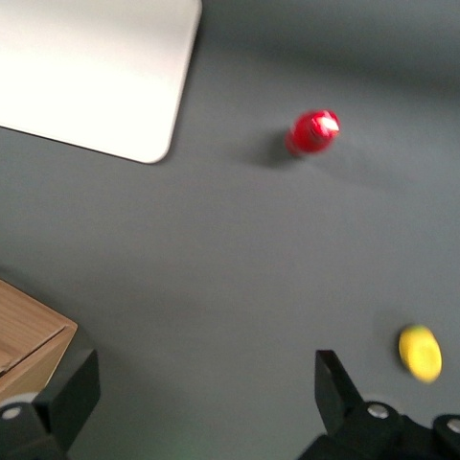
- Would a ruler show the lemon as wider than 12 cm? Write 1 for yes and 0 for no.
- 0
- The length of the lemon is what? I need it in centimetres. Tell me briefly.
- Around 9.1 cm, longest side.
